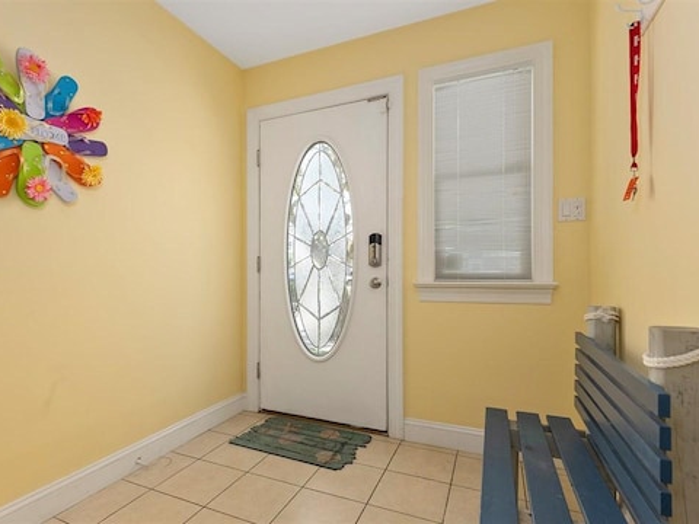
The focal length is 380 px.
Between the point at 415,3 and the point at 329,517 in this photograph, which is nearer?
the point at 329,517

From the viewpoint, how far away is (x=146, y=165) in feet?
6.74

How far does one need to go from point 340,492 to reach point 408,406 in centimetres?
75

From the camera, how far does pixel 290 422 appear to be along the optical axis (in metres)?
2.61

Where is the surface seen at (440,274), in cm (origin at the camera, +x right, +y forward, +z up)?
(54, 239, -8)

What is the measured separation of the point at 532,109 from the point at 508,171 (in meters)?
0.35

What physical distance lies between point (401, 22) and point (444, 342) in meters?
2.00

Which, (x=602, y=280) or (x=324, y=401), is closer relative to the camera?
(x=602, y=280)

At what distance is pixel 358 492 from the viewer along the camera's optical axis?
1.84 m

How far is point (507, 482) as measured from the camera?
1.20 meters

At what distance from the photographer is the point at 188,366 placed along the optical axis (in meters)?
2.34

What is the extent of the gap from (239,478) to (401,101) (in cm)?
235

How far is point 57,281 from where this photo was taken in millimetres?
1598

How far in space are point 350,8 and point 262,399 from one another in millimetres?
2653

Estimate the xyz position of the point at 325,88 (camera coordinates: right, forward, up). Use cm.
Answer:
(-18, 263, 120)

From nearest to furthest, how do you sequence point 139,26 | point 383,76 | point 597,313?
point 597,313, point 139,26, point 383,76

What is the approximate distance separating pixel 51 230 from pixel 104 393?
0.83m

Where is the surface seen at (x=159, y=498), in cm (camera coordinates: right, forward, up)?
(-89, 171, -110)

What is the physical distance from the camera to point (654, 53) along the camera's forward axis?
1.24 m

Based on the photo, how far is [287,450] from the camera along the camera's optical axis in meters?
2.21

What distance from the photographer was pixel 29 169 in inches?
57.4

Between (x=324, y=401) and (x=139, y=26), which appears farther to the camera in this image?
(x=324, y=401)

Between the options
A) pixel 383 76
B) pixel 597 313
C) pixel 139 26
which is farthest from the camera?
pixel 383 76
